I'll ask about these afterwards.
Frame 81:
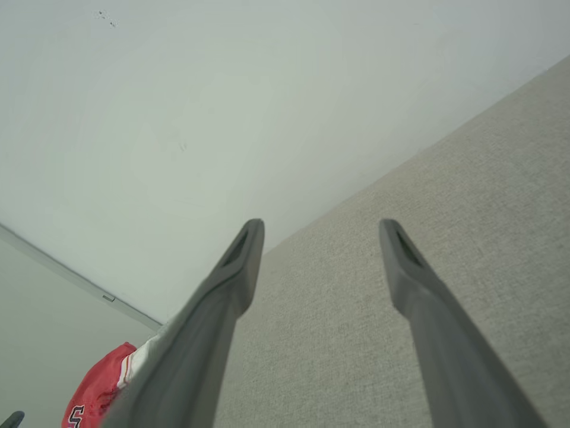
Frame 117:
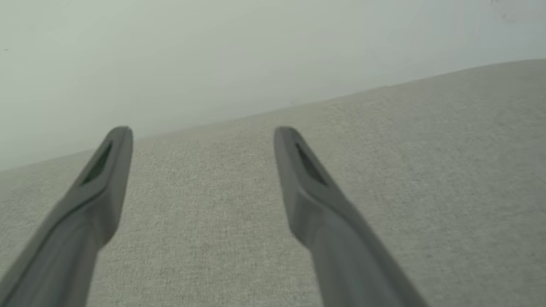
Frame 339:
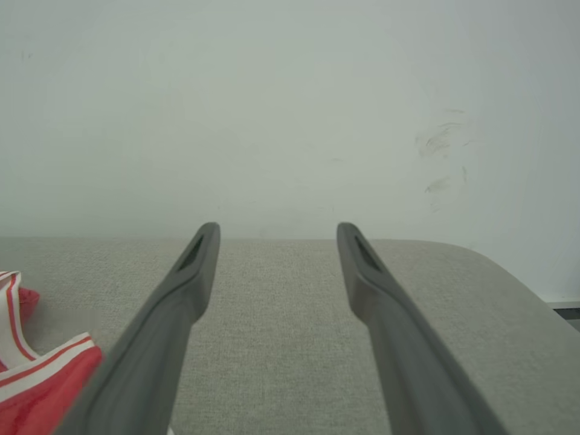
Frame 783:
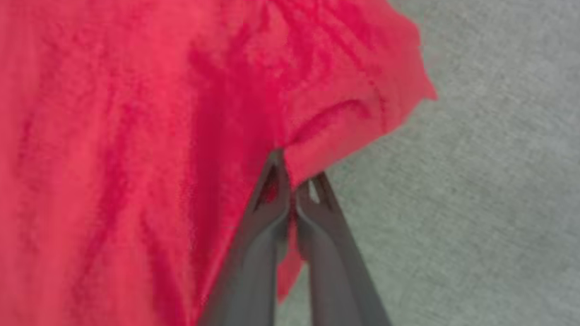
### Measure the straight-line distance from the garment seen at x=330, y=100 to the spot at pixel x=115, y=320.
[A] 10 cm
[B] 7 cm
[A] 10 cm

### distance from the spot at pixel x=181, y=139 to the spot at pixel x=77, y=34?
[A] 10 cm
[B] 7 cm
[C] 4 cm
[C] 4 cm

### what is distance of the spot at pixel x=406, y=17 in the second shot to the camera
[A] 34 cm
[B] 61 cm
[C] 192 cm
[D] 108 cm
[B] 61 cm

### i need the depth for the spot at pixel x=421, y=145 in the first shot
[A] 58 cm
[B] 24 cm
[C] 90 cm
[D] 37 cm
[A] 58 cm

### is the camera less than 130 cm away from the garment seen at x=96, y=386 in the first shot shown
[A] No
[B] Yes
[B] Yes

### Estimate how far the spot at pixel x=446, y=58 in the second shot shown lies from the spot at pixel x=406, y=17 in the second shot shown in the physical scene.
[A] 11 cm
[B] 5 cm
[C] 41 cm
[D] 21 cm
[A] 11 cm

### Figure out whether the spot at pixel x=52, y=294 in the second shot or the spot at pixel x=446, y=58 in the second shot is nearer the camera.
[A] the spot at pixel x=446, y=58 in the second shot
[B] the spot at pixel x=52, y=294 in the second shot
[B] the spot at pixel x=52, y=294 in the second shot

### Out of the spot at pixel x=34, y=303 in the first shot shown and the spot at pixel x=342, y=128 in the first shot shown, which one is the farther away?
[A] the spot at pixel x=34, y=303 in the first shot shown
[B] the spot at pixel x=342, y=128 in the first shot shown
[A] the spot at pixel x=34, y=303 in the first shot shown

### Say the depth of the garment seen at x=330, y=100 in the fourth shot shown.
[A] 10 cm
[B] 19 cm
[A] 10 cm

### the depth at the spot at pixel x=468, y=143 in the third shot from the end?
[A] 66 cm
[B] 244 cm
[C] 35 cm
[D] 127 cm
[C] 35 cm

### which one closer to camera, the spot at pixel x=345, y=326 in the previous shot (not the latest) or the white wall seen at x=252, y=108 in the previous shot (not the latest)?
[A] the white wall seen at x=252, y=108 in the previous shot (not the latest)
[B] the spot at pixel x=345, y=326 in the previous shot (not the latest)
[B] the spot at pixel x=345, y=326 in the previous shot (not the latest)

